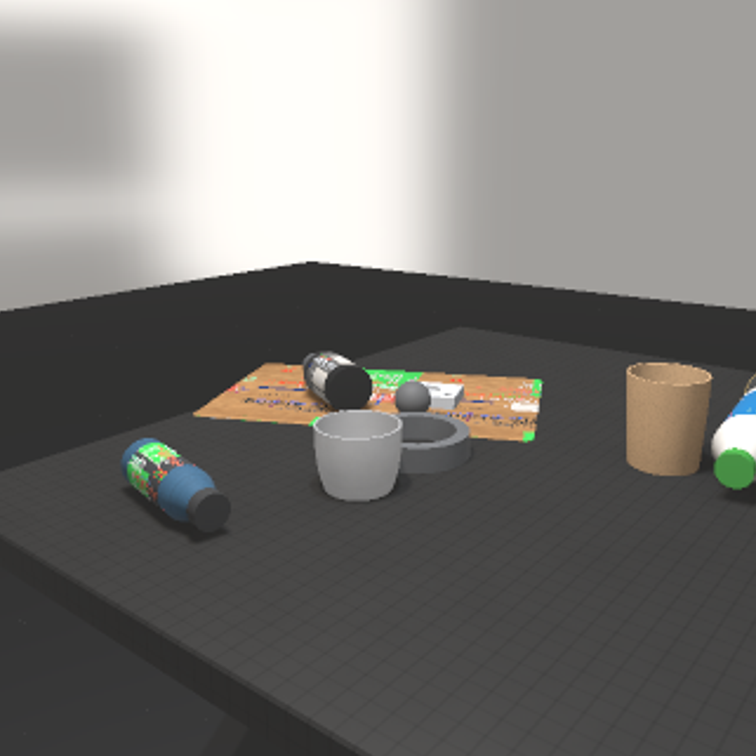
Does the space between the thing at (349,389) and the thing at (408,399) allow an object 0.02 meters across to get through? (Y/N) Y
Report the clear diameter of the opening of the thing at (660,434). ~0.07 meters
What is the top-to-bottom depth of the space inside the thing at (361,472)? ~0.05 meters
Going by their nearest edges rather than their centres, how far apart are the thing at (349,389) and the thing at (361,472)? ~0.15 meters
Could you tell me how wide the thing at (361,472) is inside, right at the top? ~0.07 meters
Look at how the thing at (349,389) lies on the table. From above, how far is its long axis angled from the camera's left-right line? ~65°
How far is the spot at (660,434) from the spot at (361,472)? ~0.27 meters
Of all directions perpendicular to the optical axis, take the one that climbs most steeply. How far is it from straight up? ~16°
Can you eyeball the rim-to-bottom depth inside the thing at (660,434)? ~0.08 meters
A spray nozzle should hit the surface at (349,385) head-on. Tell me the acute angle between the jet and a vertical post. ~89°
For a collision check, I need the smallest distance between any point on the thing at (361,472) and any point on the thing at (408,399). ~0.13 meters
